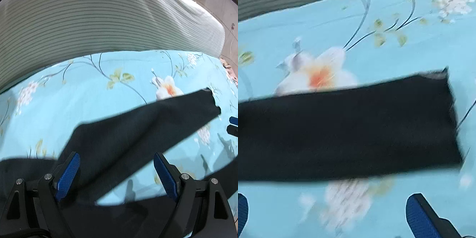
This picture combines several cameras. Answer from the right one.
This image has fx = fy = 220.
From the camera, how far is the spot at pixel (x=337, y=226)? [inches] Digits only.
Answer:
7.1
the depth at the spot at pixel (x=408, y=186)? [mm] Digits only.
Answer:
192
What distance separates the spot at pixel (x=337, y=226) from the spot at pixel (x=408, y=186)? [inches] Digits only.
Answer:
2.9
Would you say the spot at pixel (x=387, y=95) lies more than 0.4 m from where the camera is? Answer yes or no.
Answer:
No
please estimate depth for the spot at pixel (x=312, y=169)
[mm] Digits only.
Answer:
210
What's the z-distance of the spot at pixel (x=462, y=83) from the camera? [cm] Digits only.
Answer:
24.0
